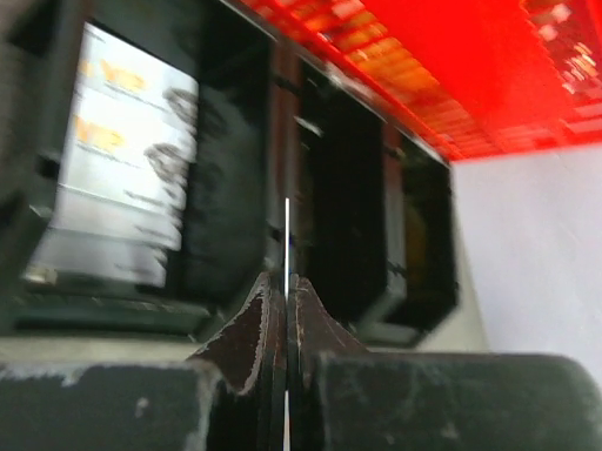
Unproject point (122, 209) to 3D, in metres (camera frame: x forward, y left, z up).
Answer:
(0.246, 0.096, 0.008)

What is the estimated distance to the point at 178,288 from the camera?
0.264 m

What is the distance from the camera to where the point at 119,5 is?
24.0 centimetres

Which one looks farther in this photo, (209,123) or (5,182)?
(209,123)

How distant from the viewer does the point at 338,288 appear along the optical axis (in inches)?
13.43

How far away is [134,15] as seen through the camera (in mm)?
247

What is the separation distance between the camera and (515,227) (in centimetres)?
64.0

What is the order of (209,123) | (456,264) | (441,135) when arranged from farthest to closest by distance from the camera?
1. (441,135)
2. (456,264)
3. (209,123)

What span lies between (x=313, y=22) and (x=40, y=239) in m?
0.225

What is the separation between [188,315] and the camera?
228 mm

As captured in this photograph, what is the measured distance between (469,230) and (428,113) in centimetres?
31.6

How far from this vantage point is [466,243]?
2.242 feet

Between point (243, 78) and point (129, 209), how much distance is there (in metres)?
0.101

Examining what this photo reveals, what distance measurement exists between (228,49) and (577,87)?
0.258 metres

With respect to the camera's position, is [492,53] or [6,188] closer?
[6,188]

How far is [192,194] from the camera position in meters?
0.279

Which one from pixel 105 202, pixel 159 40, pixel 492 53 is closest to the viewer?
pixel 105 202

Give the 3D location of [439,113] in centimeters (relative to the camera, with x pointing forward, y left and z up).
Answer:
(40.9, -12.2, 9.9)

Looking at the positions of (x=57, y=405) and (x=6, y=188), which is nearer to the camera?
(x=57, y=405)

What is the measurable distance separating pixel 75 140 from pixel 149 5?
81 mm

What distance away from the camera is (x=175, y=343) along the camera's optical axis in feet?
0.880

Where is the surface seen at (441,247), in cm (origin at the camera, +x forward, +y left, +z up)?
(42.9, -13.0, -2.0)

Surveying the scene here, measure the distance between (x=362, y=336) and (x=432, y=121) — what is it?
213 millimetres
